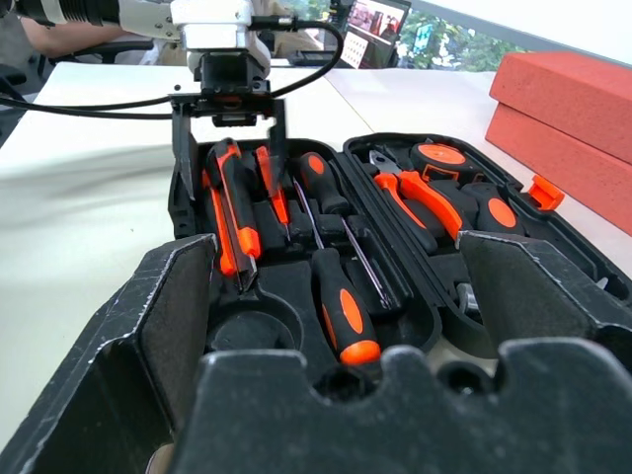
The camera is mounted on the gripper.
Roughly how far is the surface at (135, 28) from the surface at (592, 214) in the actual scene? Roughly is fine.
Estimated: 438 millimeters.
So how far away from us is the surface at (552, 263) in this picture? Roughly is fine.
I'd say 69 millimeters.
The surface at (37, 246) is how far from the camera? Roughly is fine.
It's 266 millimeters away.
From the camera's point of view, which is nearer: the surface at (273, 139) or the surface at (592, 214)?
Should be the surface at (273, 139).
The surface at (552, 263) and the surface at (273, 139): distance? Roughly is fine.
Estimated: 263 millimeters.
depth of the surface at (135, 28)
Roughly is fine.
295 millimeters.
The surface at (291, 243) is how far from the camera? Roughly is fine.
About 275 millimeters from the camera.
